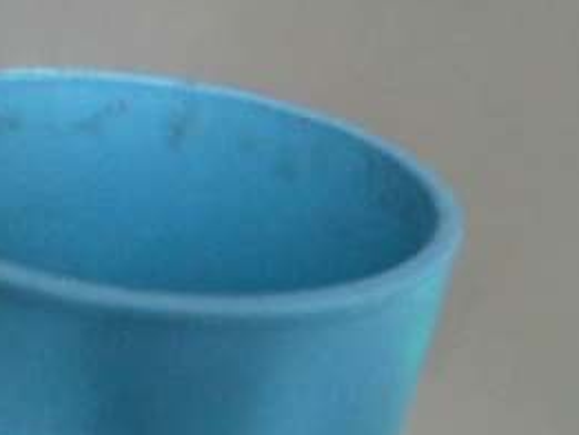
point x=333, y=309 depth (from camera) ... 3.9 inches.
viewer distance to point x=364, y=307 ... 4.5 inches.
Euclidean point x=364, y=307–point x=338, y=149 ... 1.4 inches.
